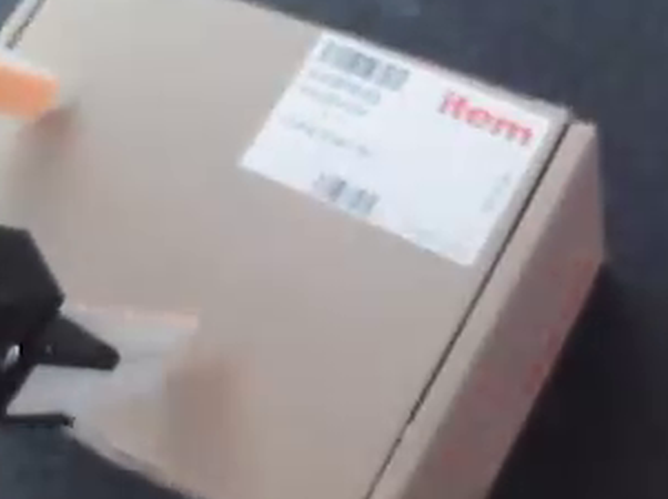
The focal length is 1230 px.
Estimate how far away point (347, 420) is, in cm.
28.5
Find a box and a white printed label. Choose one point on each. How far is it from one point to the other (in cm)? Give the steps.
Box: pixel (371, 222), depth ~ 30.5 cm
White printed label: pixel (396, 140), depth ~ 31.3 cm
Gap in the image plane ~ 2.2 cm
Depth gap = 31.3 - 30.5 = 0.8 cm
Total distance = sqrt(gap in the image plane**2 + depth gap**2) = sqrt(2.2**2 + 0.8**2) = 2.3 cm
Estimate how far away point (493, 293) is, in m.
0.292
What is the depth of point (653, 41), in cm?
41.1
